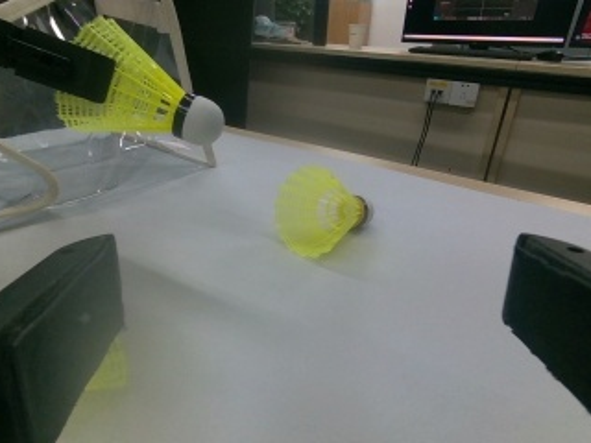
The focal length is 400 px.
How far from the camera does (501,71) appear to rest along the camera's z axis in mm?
1336

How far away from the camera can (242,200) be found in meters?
0.376

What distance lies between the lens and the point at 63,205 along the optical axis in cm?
34.3

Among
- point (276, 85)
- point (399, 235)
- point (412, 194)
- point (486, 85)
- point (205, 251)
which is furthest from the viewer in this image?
point (276, 85)

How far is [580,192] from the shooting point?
1347mm

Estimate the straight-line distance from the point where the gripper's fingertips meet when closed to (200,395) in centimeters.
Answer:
10.8

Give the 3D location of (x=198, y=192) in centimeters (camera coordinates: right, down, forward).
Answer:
(-9.4, -2.8, 38.5)

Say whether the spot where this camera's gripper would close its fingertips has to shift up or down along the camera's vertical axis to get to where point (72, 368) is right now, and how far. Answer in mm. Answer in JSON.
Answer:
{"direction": "down", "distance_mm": 18}

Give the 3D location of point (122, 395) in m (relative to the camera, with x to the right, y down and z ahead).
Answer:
(-0.077, 0.078, 0.175)

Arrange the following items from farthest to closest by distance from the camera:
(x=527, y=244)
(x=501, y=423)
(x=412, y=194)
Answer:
(x=412, y=194), (x=501, y=423), (x=527, y=244)

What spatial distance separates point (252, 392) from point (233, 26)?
1.433 metres

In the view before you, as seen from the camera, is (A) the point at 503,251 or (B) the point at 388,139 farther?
(B) the point at 388,139

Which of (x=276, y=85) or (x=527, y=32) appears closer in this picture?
(x=527, y=32)

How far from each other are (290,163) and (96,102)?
0.984ft

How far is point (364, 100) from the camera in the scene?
1.590 m

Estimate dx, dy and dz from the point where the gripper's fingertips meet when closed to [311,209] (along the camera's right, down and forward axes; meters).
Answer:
(0.008, -0.016, 0.198)

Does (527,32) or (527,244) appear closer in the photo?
(527,244)

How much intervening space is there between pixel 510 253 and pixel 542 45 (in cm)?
155.2

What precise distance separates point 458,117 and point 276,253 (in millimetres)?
1350

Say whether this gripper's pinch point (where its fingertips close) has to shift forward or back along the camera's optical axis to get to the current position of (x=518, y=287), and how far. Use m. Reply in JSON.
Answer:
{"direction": "back", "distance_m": 0.028}

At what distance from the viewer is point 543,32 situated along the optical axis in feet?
4.873

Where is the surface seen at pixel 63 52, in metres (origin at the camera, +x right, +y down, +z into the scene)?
(-0.108, -0.079, 0.180)

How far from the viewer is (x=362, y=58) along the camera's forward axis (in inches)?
60.48

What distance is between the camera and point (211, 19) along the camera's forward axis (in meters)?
1.319

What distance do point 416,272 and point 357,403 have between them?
124 millimetres

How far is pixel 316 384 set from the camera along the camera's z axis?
0.188 m

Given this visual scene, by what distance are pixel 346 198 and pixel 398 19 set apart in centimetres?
173.7
